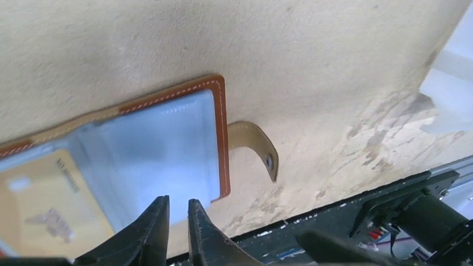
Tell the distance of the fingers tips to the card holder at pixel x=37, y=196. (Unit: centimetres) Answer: 7.4
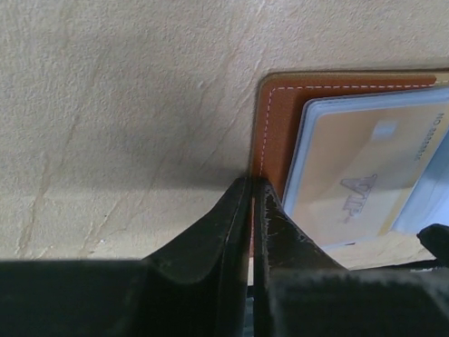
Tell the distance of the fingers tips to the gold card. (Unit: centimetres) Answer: 4.7
